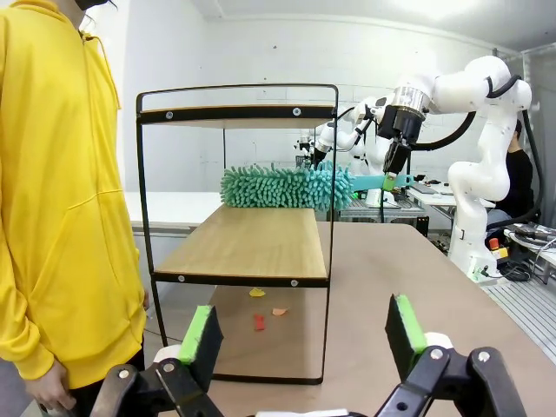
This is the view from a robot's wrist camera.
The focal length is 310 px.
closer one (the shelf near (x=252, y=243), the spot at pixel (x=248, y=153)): The shelf near (x=252, y=243)
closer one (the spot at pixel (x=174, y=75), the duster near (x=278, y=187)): The duster near (x=278, y=187)
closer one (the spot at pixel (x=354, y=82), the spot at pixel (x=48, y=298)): The spot at pixel (x=48, y=298)
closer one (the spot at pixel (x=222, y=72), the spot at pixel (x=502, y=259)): The spot at pixel (x=502, y=259)
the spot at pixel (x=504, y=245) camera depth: 1093mm
